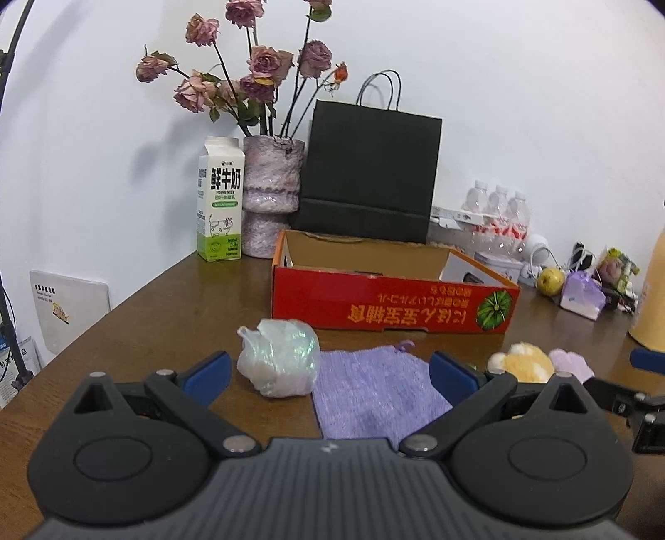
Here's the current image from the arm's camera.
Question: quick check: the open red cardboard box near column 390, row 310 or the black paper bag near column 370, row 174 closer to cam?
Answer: The open red cardboard box.

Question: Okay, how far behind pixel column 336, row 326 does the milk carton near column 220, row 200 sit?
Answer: 17.4 cm.

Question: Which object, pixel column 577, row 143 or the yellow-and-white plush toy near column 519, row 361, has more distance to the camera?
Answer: Pixel column 577, row 143.

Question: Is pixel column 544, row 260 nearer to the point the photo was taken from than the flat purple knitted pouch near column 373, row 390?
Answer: No.

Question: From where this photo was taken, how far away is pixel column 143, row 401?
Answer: 8.0 cm.

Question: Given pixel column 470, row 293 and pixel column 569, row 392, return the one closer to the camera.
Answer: Pixel column 569, row 392.

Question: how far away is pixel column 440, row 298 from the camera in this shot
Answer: 36.2 cm.

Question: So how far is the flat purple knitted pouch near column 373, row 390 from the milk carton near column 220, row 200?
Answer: 44.3 cm.

